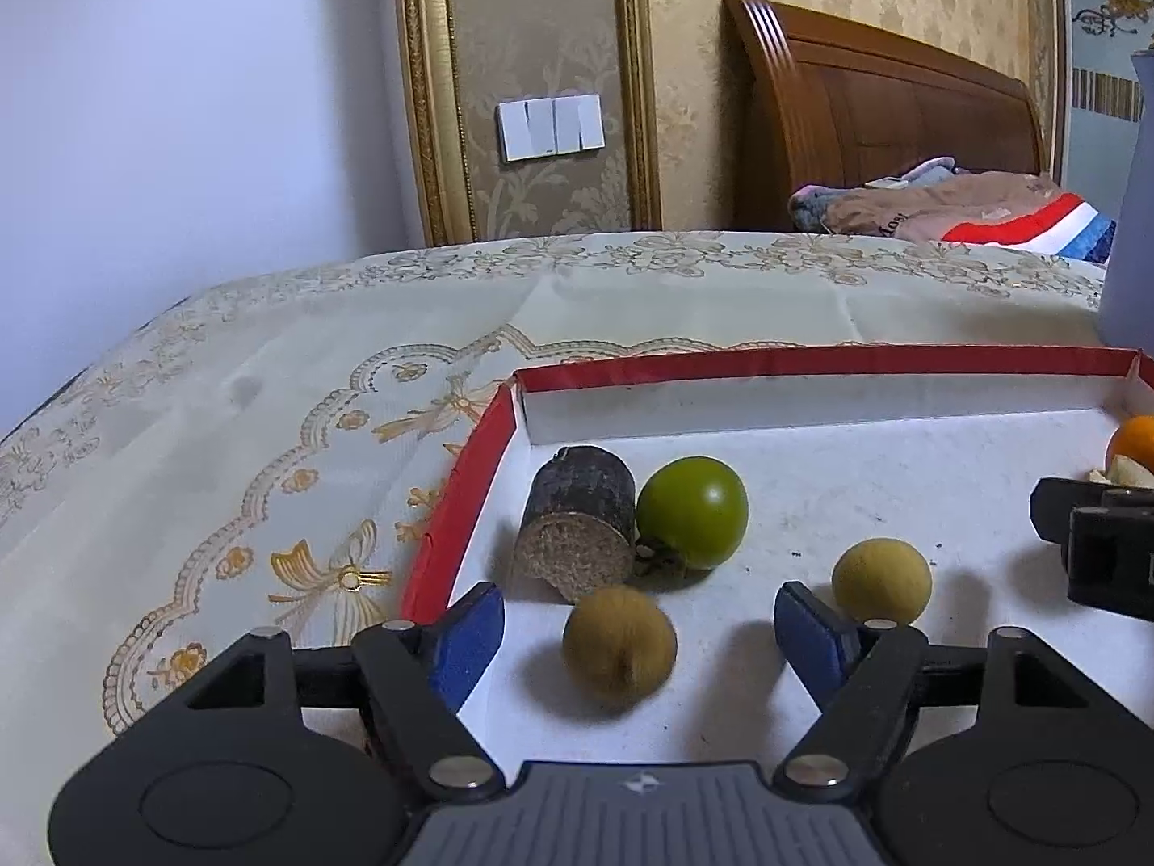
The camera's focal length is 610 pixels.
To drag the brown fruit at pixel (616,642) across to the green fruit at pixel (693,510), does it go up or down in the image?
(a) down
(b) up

b

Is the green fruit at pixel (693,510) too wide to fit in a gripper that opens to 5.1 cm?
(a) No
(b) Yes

a

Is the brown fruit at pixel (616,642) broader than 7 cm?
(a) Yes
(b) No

b

